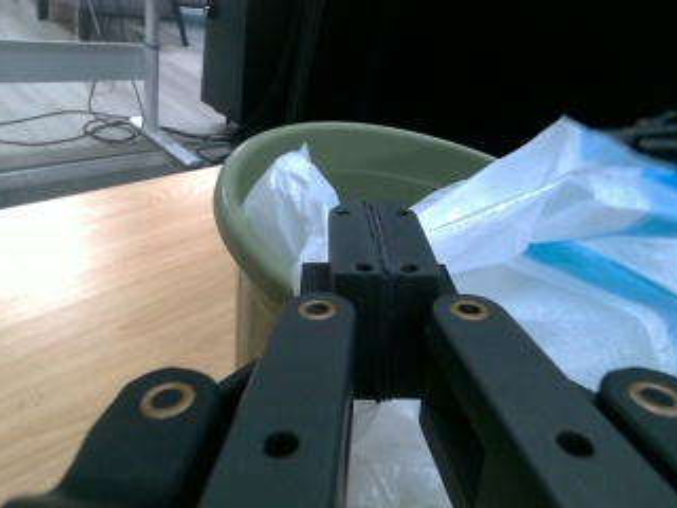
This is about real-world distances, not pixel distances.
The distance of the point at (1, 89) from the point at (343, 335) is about 8.6 feet.
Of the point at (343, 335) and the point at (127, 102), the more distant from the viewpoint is the point at (127, 102).
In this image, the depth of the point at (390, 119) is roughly 4.9 feet.
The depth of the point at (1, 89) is 6.8 feet.
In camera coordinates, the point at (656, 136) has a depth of 1.0 feet.
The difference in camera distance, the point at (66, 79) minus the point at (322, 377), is 5.3 feet.
